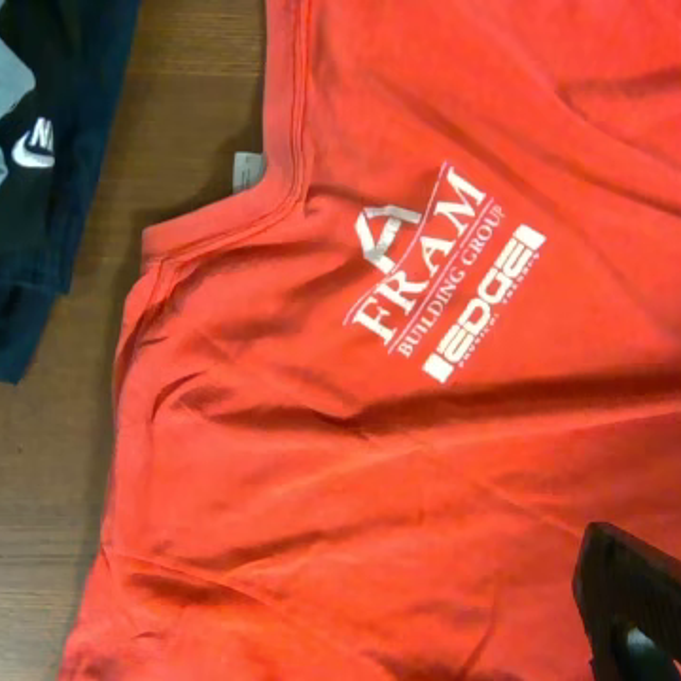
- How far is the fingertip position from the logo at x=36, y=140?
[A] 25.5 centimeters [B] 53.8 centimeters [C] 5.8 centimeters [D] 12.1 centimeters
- A
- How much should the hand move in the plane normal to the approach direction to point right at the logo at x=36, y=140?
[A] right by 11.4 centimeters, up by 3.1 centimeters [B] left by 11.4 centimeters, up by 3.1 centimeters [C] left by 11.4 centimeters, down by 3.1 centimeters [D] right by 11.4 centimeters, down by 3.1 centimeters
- B
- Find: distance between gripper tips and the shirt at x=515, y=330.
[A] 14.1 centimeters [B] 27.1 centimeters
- B
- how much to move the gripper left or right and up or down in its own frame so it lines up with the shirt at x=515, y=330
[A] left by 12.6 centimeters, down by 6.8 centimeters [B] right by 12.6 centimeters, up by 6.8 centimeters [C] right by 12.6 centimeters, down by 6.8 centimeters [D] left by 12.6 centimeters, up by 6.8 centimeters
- C
